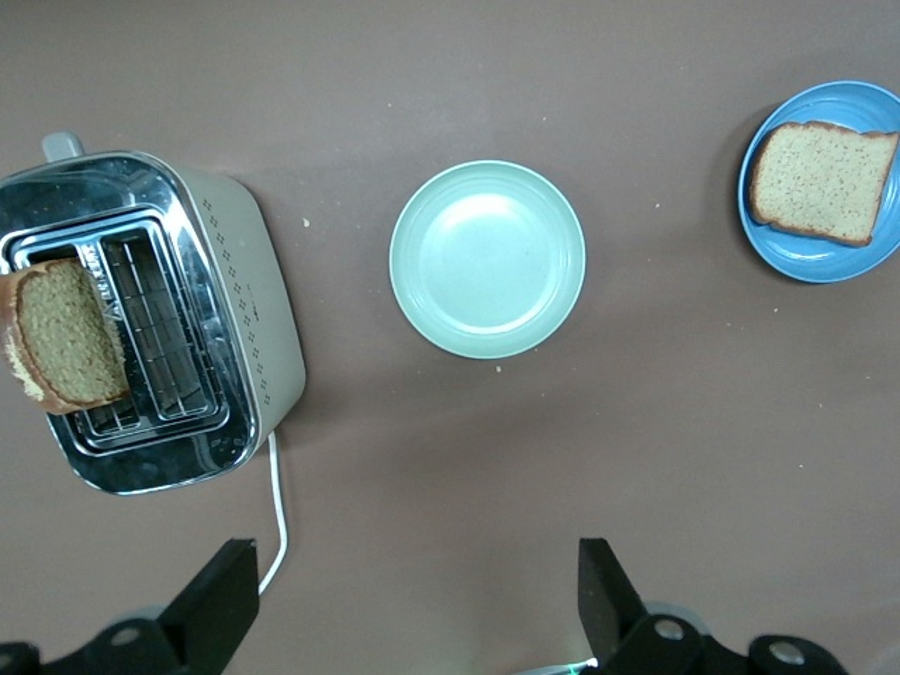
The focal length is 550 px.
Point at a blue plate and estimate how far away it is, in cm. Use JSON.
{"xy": [488, 239], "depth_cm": 56.4}
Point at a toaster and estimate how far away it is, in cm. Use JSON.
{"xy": [170, 238], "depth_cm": 38.1}
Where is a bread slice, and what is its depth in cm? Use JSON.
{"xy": [820, 172], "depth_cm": 54.5}
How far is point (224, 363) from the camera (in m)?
0.400
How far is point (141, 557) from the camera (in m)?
0.621
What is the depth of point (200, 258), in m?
0.387
